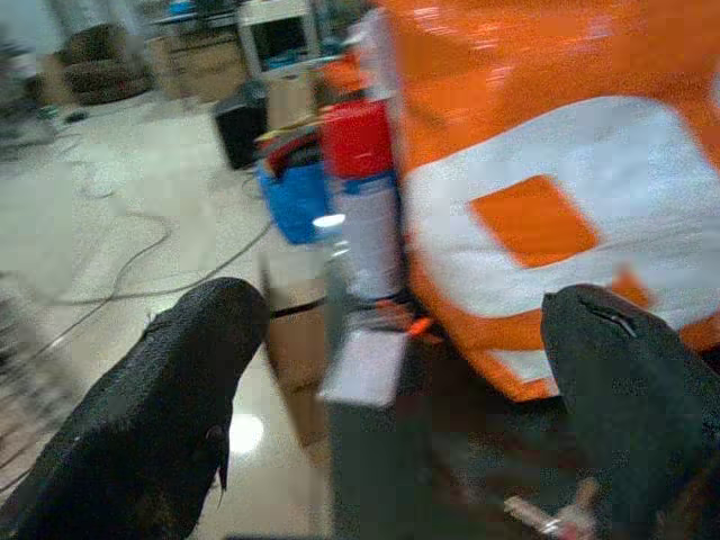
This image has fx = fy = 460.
[INFO] farther from lens, point column 646, row 486 or point column 628, row 266: point column 628, row 266
[INFO] 3D distance between point column 424, row 66 and point column 158, row 332: 23.9 cm
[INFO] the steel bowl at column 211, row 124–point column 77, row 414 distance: steel bowl not found
